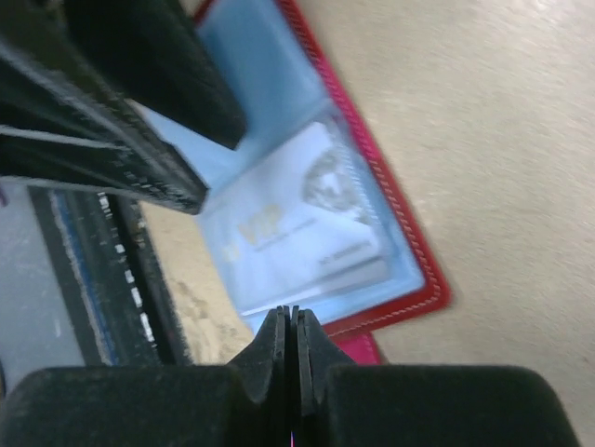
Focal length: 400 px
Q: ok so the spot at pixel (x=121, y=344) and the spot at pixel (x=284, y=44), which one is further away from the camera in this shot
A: spot at pixel (x=121, y=344)
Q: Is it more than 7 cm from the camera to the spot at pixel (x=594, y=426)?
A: yes
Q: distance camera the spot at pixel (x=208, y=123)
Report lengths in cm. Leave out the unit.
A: 16.6
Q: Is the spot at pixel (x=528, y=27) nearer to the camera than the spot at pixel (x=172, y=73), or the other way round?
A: spot at pixel (x=528, y=27)
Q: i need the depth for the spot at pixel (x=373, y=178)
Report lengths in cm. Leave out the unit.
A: 14.5
